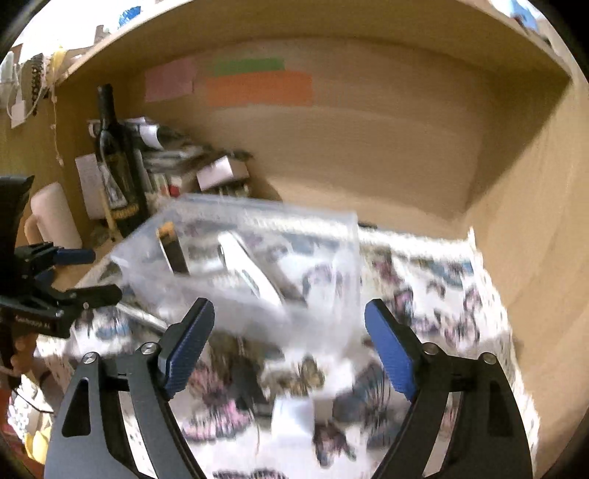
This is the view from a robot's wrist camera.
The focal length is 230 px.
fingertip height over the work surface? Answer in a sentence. The tips are 9.6 cm up.
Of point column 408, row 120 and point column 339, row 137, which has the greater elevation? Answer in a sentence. Point column 408, row 120 is higher.
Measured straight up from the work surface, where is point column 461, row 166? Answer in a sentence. Its height is 13.7 cm.
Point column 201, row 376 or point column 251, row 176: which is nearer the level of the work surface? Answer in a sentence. It's point column 201, row 376.
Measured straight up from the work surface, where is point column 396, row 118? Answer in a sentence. Its height is 18.9 cm.
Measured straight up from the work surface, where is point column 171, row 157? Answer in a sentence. Its height is 11.7 cm.
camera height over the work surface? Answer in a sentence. It's 20.3 cm up.
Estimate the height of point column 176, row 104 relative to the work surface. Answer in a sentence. It's 20.8 cm up.
